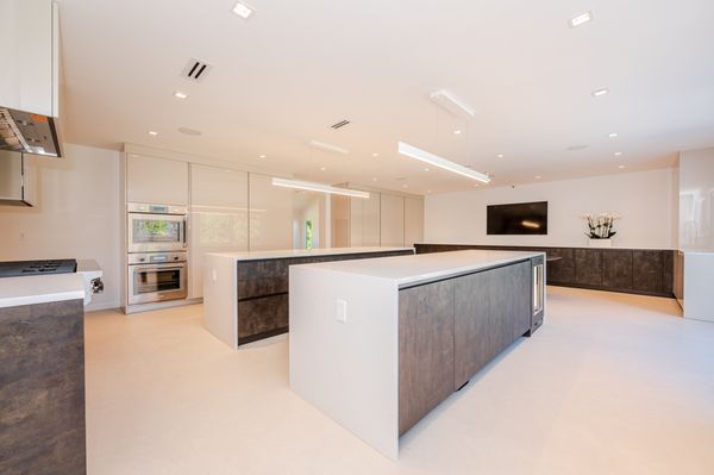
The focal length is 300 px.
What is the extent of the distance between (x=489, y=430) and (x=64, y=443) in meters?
2.19

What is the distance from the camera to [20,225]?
13.8ft

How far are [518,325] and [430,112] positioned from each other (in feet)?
8.06

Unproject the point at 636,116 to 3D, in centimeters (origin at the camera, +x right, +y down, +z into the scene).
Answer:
(306, -133, 335)

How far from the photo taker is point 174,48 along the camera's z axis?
2.18 meters

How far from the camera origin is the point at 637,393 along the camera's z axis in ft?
7.59

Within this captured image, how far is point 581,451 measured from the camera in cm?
170

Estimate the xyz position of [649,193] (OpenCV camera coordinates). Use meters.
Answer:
(5.97, -0.90, 6.23)

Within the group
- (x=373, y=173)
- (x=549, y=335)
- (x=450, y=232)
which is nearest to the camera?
(x=549, y=335)

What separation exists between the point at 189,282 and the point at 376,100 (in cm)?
419

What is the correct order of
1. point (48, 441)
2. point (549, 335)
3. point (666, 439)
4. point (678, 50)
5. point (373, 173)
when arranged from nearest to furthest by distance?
point (48, 441), point (666, 439), point (678, 50), point (549, 335), point (373, 173)

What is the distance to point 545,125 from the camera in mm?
3682

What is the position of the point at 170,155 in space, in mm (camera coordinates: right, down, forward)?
(-2949, -1300, 4828)

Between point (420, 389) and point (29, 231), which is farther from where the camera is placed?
point (29, 231)

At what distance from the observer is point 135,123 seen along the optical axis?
3635mm

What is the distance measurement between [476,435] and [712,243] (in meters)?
5.51

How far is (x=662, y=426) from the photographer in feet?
6.30

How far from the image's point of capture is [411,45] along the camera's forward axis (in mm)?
2125

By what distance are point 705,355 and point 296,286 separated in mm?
4078

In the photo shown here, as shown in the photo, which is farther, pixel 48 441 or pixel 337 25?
pixel 337 25

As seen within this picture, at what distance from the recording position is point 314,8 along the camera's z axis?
1795mm

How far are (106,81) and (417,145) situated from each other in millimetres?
3555

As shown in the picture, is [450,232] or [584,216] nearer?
[584,216]
